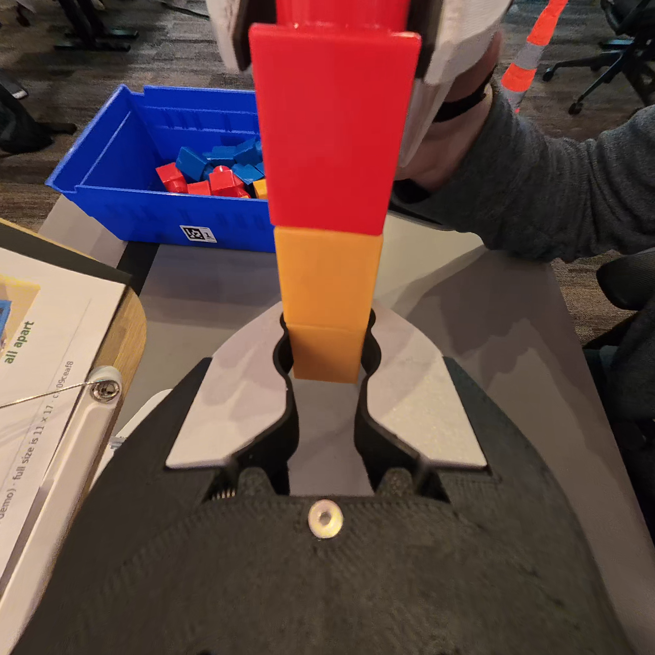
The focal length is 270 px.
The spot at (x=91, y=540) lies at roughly 4.9 centimetres from the camera.
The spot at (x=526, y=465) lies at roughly 6.1 centimetres from the camera.
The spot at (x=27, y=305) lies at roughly 13.8 centimetres from the camera.
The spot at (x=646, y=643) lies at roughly 22.9 centimetres from the camera.
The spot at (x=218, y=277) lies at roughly 38.1 centimetres from the camera.
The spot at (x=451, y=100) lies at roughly 14.8 centimetres from the camera.
